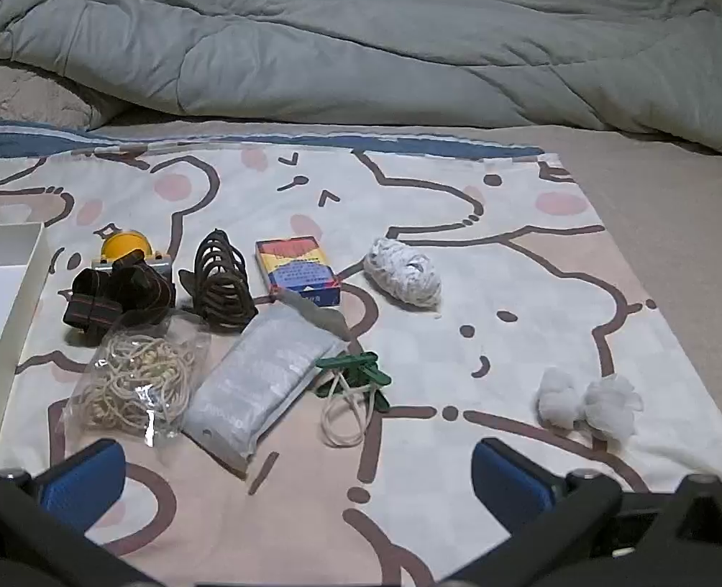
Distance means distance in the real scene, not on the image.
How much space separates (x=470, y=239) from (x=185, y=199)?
315 mm

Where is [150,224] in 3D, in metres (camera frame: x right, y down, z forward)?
(-0.225, -0.076, 0.544)

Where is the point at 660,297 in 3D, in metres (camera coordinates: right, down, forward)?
(0.322, 0.002, 0.511)

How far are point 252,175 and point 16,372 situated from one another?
34.4 centimetres

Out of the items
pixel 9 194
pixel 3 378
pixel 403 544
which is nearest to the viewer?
pixel 403 544

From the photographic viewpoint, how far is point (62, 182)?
0.590 m

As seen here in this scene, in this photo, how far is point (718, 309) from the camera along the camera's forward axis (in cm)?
50.7

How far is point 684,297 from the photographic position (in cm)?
51.6

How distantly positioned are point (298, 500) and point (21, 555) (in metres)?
0.275

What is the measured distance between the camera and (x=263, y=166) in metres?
0.611

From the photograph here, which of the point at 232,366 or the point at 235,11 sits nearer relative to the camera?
the point at 232,366

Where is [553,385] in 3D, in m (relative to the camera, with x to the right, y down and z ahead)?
(0.143, 0.067, 0.375)

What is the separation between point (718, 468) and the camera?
333mm

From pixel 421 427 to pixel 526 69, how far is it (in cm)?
68.2

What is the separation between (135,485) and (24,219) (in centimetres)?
40.3

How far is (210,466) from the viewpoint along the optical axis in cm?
33.1

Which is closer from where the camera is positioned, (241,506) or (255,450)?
(241,506)

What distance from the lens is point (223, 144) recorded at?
0.625 metres

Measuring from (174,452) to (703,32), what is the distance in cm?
128.4

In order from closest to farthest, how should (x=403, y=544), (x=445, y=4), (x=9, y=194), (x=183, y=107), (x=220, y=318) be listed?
1. (x=403, y=544)
2. (x=220, y=318)
3. (x=9, y=194)
4. (x=183, y=107)
5. (x=445, y=4)

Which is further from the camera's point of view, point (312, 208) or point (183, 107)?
point (183, 107)

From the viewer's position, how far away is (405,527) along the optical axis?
12.18 inches

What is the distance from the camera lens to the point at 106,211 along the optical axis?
1.836ft
